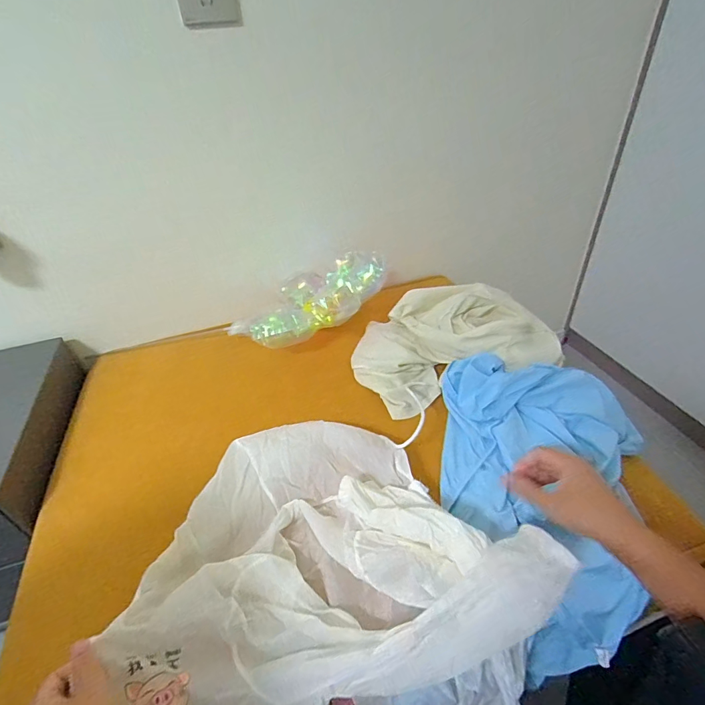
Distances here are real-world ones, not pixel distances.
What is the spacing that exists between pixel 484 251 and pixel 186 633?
4.305 feet

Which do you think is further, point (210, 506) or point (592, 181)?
point (592, 181)

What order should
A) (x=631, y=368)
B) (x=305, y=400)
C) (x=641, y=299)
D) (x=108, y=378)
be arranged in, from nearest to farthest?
(x=305, y=400) < (x=108, y=378) < (x=641, y=299) < (x=631, y=368)

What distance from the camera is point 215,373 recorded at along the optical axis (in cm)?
77.2

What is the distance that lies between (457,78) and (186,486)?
1226 millimetres

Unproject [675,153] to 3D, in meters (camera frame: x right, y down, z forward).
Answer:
(0.661, -0.408, 0.848)

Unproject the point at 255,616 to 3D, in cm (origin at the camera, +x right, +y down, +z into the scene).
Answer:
(-10.2, 27.7, 43.4)

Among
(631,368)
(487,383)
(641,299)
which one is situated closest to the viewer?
(487,383)

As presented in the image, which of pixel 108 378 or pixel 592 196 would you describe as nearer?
pixel 108 378

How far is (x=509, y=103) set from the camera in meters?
1.10

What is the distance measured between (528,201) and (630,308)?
405mm

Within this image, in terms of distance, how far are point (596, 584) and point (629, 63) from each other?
1.02 meters

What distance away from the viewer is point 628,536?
0.38 metres

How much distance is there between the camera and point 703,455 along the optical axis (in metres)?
1.05

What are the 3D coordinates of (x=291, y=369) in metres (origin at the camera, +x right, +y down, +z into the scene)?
(-0.115, 0.032, 0.778)

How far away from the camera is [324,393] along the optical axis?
73.3 cm

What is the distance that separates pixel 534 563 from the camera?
0.41 m

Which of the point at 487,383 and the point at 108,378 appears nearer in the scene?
the point at 487,383

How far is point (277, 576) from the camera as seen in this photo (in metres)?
0.46

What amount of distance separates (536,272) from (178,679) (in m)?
1.32

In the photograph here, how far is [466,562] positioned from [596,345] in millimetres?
1064

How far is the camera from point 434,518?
45.7 centimetres

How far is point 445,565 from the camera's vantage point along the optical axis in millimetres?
457
